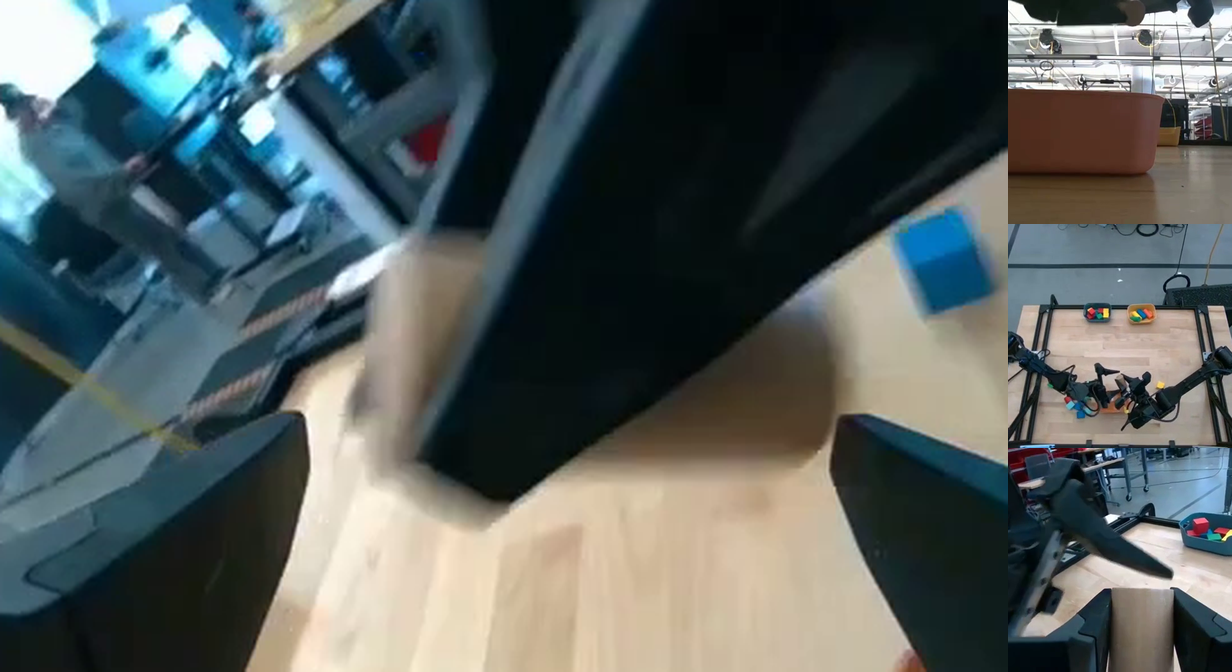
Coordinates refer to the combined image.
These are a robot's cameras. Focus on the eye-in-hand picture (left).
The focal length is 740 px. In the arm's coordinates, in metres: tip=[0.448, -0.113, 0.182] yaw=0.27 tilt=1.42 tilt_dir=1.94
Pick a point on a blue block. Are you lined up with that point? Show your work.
Blue block: at (944, 265)
Spot straight below the gripper: (582, 450)
Offset right in the picture ~ 0.108 m
Offset up in the picture ~ 0.198 m
Picture right, in the arm's axes = (cos(yaw), sin(yaw)) = (cos(0.27), sin(0.27)) = (0.964, 0.267)
Picture up, in the arm's axes = (-sin(yaw), cos(yaw)) = (-0.267, 0.964)
Move = offset right * picture right + offset up * picture up = 0.108 * (0.964, 0.267) + 0.198 * (-0.267, 0.964) = (0.051, 0.220) m
Target = tip + move = (0.448, -0.113) + (0.051, 0.220) = (0.499, 0.107) m
Distance to move = sqrt(0.051**2 + 0.220**2) = 0.226 m
Lined up (within 0.02 m)? 0.226 >= 0.02, so no
